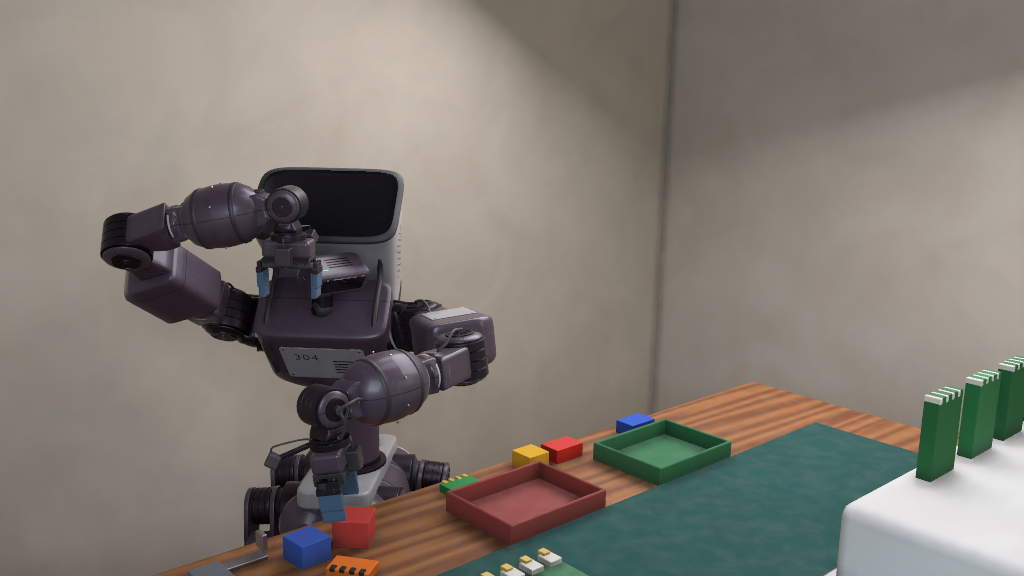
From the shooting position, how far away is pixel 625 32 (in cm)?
379.6

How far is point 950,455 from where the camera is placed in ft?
5.599

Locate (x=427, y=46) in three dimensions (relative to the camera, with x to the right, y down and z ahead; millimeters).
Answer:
(-284, -811, 3165)

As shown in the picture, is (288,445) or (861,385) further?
(861,385)

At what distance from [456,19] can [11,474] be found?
195.6cm

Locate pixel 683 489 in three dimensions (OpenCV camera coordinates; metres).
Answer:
(0.366, 0.430, 2.011)

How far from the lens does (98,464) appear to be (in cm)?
265.6

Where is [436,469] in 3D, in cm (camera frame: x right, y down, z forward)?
(-21.2, 51.0, 264.5)

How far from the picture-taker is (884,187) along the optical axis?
337.3 centimetres

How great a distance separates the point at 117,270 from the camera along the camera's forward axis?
260.1cm

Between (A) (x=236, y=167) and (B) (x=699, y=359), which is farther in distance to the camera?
(B) (x=699, y=359)

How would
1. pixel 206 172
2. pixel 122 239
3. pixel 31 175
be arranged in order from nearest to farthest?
pixel 122 239 → pixel 31 175 → pixel 206 172

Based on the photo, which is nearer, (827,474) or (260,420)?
(827,474)

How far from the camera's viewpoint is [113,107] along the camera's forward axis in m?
2.522

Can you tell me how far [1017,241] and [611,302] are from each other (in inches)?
61.50

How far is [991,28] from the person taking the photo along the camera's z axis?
304.1 centimetres

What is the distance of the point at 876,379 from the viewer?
3486 mm

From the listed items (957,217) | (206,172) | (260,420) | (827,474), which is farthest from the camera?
(957,217)

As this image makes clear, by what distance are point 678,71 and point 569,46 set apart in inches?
24.30

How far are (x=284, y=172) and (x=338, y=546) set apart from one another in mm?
948

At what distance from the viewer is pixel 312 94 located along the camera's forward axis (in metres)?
2.909

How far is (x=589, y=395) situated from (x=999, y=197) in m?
1.746

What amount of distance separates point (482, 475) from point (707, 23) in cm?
246.9
